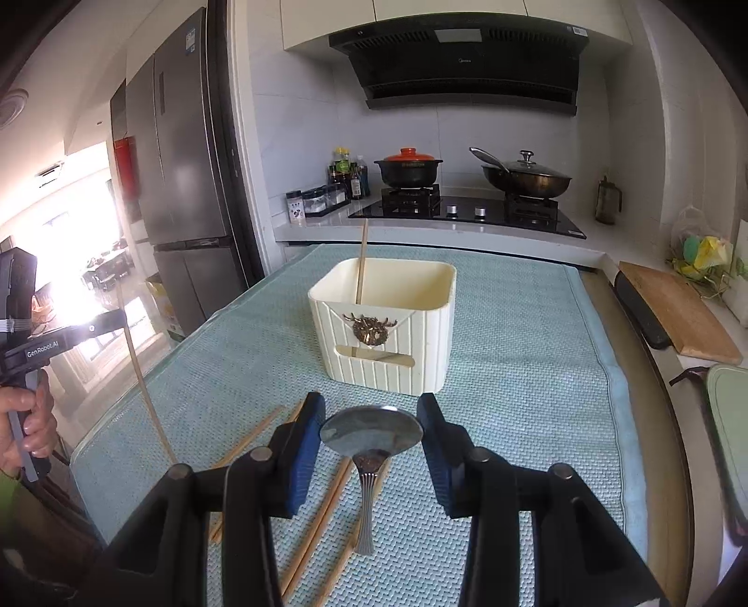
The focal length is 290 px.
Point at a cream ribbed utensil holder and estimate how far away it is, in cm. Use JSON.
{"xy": [388, 327], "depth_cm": 29.7}
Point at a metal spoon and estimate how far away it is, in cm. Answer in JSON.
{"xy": [372, 432], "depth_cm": 10.2}
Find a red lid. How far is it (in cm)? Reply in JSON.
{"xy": [409, 156], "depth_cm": 87.8}
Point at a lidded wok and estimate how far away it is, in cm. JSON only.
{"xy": [526, 178], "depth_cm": 68.4}
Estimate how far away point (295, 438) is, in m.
0.087
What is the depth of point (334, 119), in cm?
111.1
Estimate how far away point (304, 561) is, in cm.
18.3
